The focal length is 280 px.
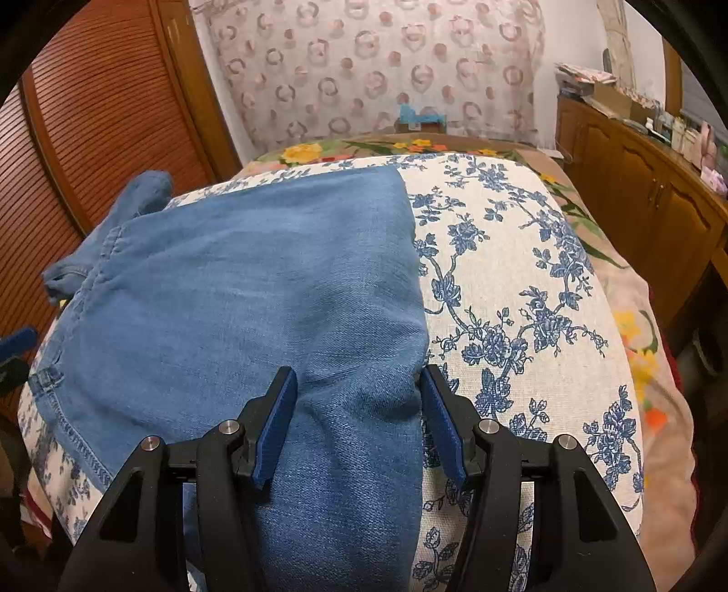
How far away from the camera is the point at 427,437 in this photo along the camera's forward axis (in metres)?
0.106

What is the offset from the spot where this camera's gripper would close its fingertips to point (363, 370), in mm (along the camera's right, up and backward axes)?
(2, 11, 25)

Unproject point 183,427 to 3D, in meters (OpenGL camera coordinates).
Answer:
(-0.079, -0.057, -0.101)

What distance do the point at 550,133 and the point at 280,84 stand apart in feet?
6.441

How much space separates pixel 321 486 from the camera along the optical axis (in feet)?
0.255

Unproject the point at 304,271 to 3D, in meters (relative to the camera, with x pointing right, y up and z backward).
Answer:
(-0.028, 0.016, -0.147)

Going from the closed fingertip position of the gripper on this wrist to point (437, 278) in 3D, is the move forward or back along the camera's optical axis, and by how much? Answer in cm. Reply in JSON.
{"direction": "forward", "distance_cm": 3.7}

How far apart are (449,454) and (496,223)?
179 mm

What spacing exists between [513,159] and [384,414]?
1.153 metres

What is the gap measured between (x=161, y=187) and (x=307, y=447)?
1.583 ft

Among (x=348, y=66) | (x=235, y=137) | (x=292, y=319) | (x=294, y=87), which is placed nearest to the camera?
(x=292, y=319)

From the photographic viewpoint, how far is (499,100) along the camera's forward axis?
4.284ft

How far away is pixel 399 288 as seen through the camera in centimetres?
13.0

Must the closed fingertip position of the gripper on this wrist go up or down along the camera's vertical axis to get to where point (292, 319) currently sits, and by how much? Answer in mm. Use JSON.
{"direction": "up", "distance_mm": 28}

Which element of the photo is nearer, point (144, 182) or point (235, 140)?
point (144, 182)

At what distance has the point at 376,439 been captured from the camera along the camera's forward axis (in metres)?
0.089

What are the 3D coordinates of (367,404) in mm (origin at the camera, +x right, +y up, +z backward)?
(4, -36, -95)

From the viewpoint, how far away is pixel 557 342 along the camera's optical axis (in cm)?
12.3

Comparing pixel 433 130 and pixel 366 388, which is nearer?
pixel 366 388

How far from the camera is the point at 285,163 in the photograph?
1.122m

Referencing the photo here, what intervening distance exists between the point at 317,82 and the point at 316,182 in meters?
1.936

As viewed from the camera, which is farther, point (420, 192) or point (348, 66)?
point (348, 66)

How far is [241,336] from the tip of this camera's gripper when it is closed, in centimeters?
6.2

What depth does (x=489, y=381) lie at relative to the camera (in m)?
0.119

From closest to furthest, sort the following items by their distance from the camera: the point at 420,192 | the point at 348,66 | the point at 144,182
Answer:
1. the point at 420,192
2. the point at 144,182
3. the point at 348,66

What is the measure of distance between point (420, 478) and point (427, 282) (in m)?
0.112

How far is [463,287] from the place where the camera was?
0.520 ft
